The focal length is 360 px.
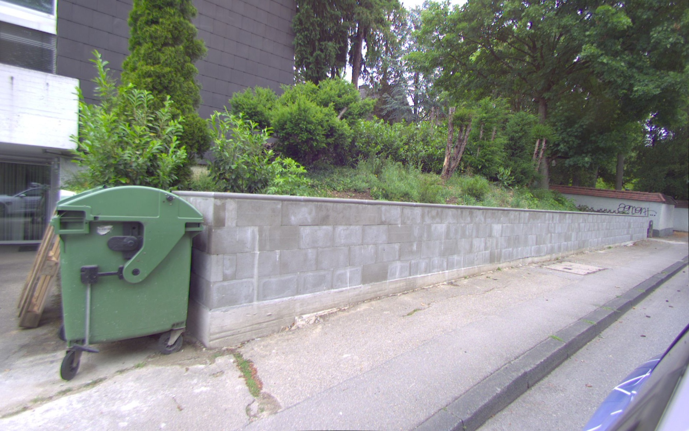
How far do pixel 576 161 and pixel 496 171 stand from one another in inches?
288

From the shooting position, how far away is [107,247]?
2749 mm

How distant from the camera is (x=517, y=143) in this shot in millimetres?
13219

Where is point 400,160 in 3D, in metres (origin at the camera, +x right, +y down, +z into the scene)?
(1.65, -1.34, 9.75)

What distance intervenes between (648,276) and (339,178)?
260 inches

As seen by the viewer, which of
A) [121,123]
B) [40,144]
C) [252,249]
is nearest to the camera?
[252,249]

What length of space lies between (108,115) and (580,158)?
62.0ft

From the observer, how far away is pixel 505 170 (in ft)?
42.5

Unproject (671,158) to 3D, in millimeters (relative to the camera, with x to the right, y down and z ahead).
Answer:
(18217, -2769, 19566)

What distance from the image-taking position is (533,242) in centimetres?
817

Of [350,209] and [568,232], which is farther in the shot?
[568,232]

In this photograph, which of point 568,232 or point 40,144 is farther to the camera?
point 568,232

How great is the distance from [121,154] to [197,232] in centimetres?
179

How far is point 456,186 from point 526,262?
270 cm

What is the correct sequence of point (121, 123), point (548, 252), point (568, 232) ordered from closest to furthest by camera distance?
1. point (121, 123)
2. point (548, 252)
3. point (568, 232)

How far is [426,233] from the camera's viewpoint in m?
5.46

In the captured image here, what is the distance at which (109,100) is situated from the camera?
14.0 feet

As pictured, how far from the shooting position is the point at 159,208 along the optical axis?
2907 mm

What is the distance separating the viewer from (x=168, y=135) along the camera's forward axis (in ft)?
15.1

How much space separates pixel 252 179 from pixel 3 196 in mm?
7579

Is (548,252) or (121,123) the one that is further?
(548,252)

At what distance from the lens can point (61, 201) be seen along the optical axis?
101 inches

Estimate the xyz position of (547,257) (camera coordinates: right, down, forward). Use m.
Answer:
(5.09, 1.08, 8.73)
